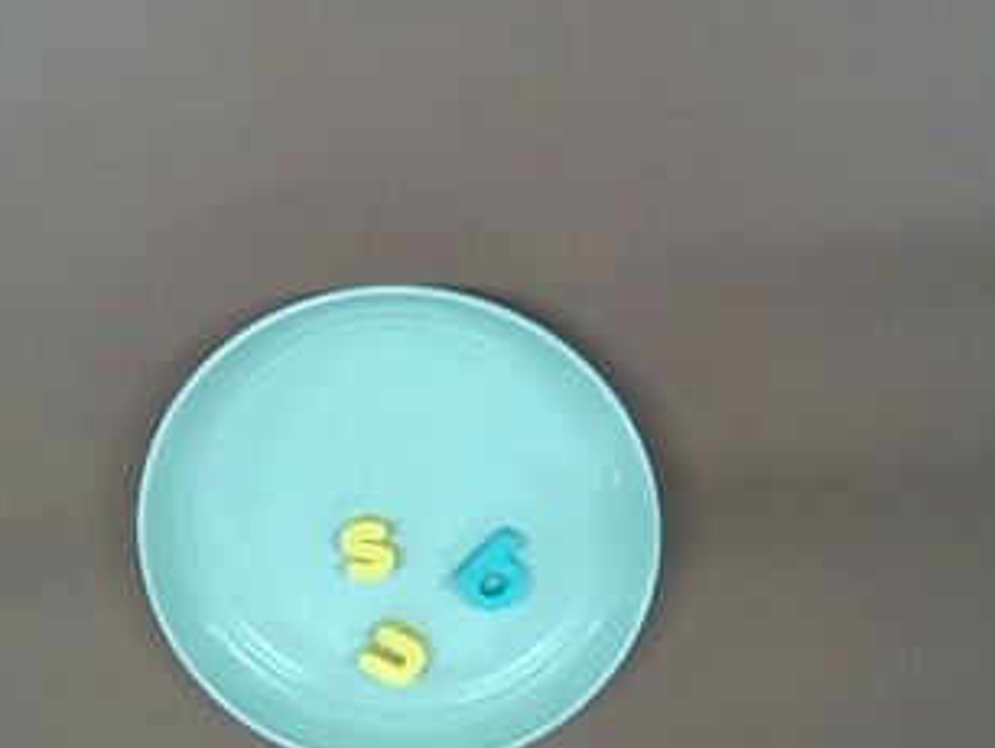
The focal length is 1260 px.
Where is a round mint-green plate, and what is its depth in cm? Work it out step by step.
Pixel: (427, 411)
Edges: (219, 349), (578, 708)
Span in the image = √((578 - 219)² + (708 - 349)²) = 508 px
True span ≈ 19.7 cm
Depth = focal length · true span / span in the image = 1260 · 19.7 / 508 = 48.9 cm
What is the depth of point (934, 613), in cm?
50.7
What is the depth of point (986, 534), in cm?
49.7
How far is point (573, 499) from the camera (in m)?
0.491
